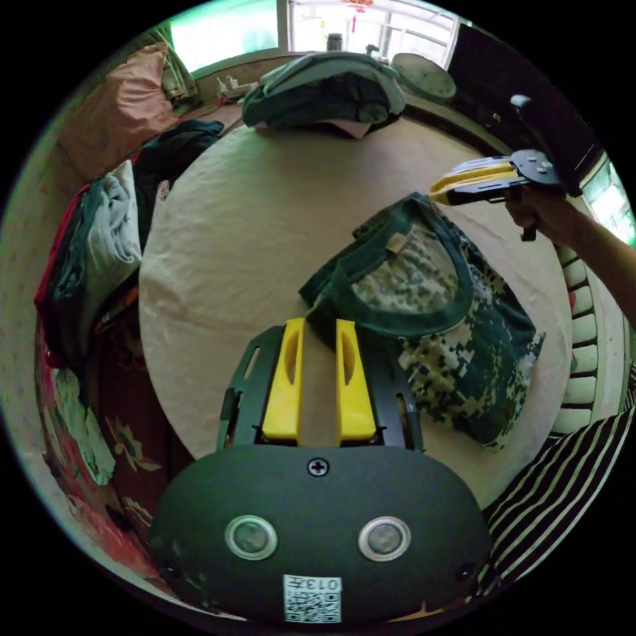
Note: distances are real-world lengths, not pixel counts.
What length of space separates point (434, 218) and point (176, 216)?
423mm

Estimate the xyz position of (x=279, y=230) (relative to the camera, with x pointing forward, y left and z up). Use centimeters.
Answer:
(22.2, 5.5, 12.1)

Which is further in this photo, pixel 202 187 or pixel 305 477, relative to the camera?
pixel 202 187

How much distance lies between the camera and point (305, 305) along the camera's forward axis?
0.20 metres

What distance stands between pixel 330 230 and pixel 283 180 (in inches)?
5.18

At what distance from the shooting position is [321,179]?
24.3 centimetres

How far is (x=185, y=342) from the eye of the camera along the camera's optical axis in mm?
192

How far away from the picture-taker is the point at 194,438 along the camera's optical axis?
17.0cm

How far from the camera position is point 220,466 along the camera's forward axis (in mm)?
43

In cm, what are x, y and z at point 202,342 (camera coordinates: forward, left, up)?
(19.3, 14.2, -2.3)

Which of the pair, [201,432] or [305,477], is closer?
[305,477]

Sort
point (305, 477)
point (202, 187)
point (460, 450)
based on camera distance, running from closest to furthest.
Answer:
point (305, 477), point (460, 450), point (202, 187)

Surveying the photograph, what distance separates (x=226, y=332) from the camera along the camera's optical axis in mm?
196

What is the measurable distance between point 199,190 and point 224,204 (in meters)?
0.09

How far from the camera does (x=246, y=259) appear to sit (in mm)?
213

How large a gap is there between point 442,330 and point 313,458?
19.6 cm

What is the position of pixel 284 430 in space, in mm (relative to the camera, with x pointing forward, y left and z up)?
(62, 14, -40)

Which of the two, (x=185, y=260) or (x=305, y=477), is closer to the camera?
(x=305, y=477)

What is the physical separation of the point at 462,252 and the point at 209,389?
380 mm

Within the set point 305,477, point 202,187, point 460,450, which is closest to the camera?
point 305,477

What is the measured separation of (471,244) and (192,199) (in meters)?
0.47

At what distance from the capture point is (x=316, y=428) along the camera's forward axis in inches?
6.98

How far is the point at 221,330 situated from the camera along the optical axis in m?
0.20
